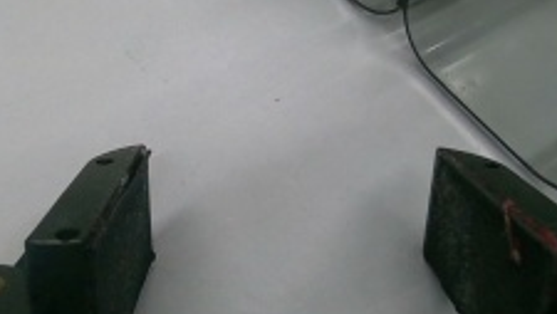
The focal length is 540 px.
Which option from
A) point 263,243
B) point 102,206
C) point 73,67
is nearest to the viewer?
point 102,206

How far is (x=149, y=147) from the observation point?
4.64 inches

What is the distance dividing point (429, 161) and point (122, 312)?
2.90 inches

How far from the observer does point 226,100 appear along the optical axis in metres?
0.125

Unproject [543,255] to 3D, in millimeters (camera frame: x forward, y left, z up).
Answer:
(67, -32, -12)

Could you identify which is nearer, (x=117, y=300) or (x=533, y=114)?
(x=117, y=300)

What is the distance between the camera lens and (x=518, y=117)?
11.4cm

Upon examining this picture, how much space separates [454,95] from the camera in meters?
0.128

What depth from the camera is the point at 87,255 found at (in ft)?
0.205

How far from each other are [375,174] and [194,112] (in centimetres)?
4.3

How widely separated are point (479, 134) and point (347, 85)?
31 mm

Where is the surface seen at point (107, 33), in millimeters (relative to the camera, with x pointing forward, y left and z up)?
(134, 43, 31)

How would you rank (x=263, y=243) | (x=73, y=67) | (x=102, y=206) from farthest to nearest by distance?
(x=73, y=67) → (x=263, y=243) → (x=102, y=206)

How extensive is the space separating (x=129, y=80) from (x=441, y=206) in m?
0.077

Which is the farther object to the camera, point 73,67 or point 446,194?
point 73,67

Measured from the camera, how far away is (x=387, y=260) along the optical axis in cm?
10.7

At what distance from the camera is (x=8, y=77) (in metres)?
0.125

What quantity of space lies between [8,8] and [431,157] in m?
0.113

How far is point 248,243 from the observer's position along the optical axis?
4.23 inches

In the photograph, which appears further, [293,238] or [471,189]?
[293,238]

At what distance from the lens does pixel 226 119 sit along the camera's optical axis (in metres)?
0.122

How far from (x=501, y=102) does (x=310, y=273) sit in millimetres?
54

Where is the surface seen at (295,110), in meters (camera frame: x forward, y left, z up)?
(0.125, -0.004, 0.011)
